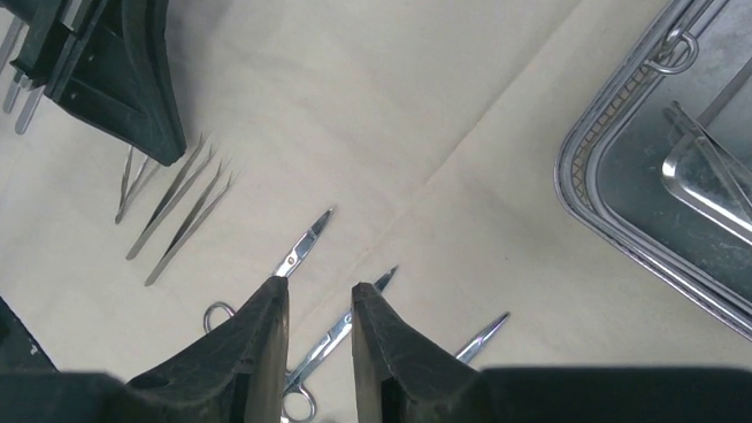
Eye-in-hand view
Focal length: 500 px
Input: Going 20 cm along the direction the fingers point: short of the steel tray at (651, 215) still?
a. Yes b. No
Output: b
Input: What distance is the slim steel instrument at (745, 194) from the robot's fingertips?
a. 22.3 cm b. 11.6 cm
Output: a
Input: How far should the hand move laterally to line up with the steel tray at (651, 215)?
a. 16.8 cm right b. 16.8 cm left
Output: a
